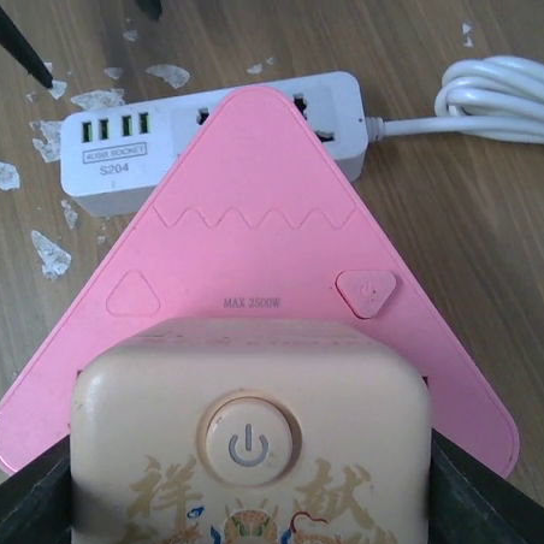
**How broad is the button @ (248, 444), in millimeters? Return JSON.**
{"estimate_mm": 13}

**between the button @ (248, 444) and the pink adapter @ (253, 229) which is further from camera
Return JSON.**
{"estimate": "pink adapter"}

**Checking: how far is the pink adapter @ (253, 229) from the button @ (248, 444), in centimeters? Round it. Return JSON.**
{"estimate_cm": 7}

